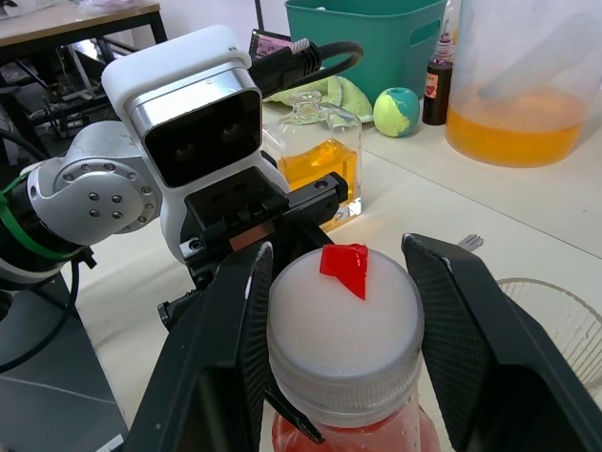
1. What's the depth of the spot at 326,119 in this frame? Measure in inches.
approximately 13.3 inches
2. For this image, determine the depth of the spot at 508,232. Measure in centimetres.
approximately 36.9 centimetres
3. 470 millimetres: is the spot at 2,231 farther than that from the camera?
no
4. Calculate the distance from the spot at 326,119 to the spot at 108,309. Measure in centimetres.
approximately 25.8 centimetres
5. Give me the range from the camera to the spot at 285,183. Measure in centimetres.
approximately 18.6 centimetres
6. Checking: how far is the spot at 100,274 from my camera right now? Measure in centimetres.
approximately 36.7 centimetres
